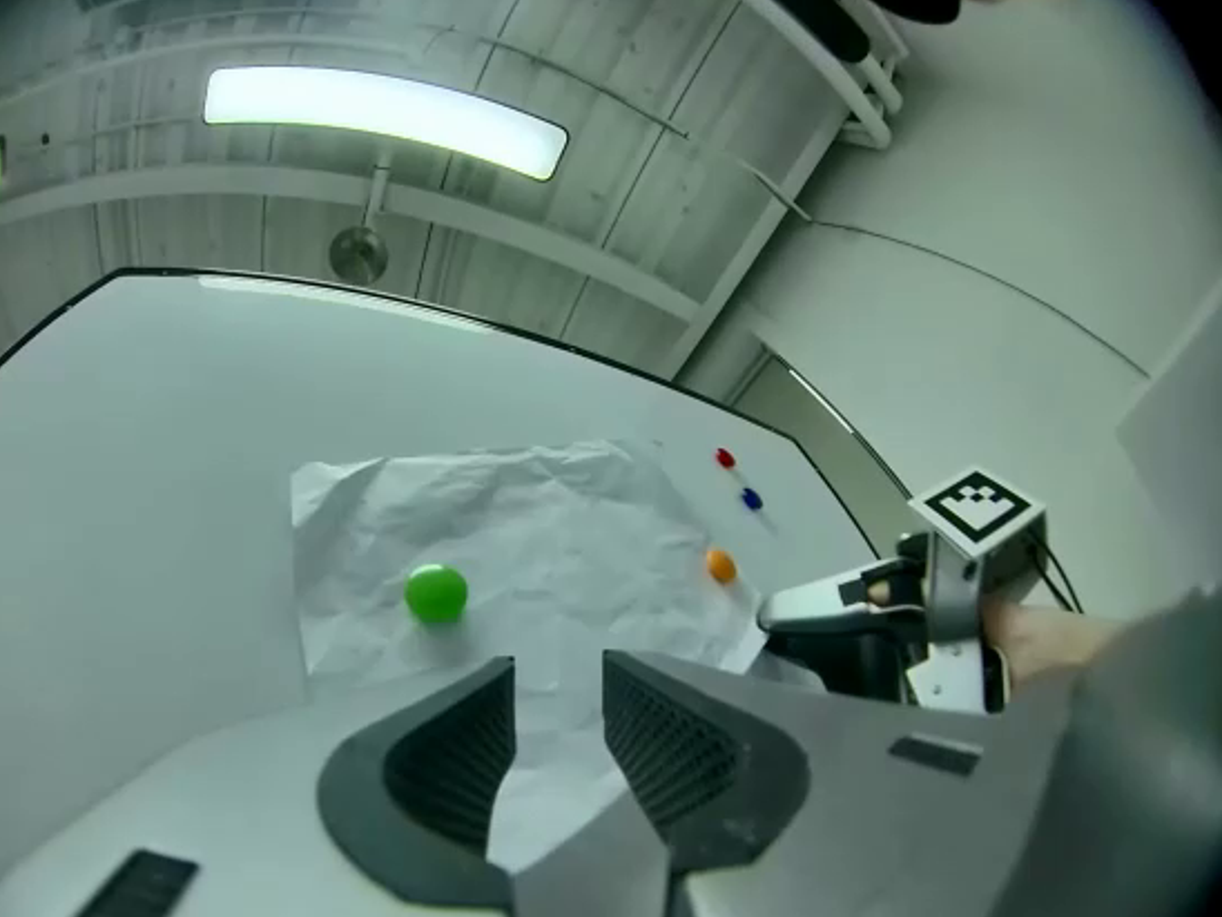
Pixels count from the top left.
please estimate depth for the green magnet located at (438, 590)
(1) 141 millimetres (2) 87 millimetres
(1)

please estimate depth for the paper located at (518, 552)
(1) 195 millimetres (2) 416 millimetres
(1)

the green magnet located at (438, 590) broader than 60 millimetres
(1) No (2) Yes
(1)

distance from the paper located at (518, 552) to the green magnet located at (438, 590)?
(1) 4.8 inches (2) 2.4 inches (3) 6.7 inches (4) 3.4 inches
(2)

